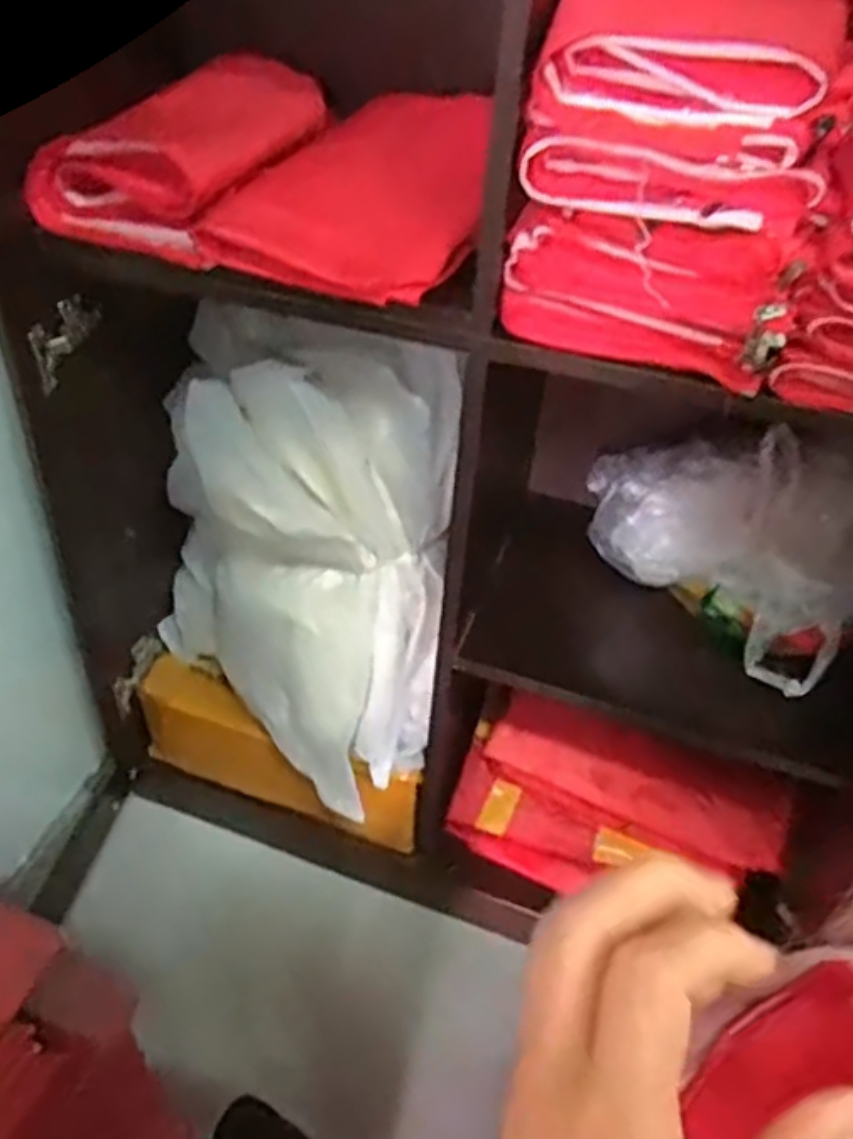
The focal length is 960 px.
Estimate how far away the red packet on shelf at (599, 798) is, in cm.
111.7
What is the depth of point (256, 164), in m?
0.765
